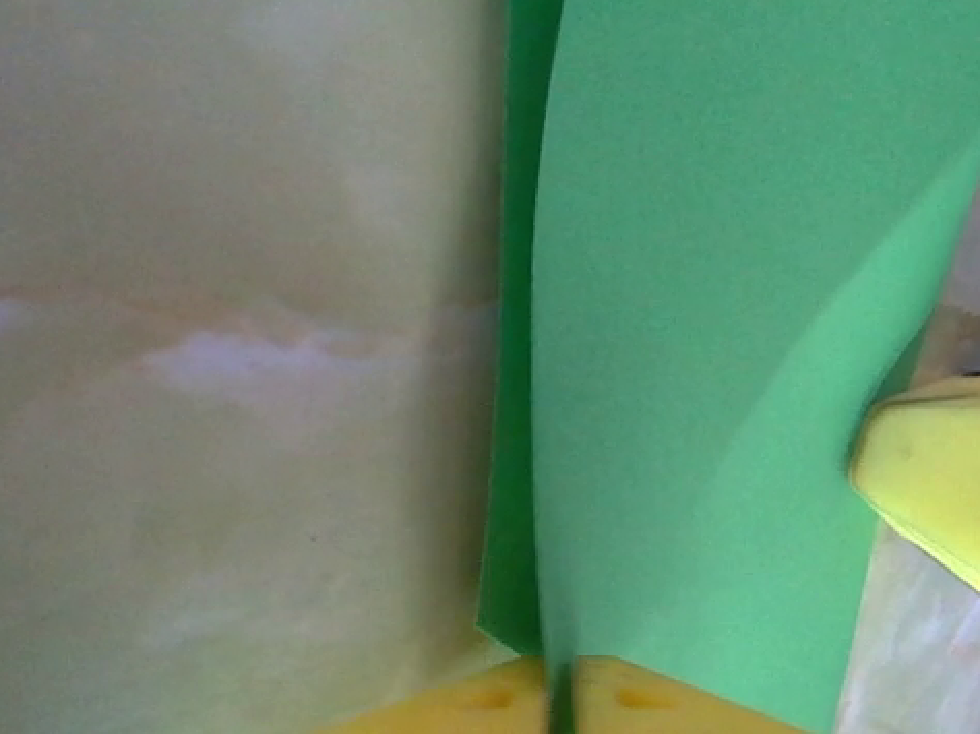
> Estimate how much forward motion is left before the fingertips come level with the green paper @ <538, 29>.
1.0 cm
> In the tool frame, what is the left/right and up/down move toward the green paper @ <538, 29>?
left 0.3 cm; up 6.5 cm
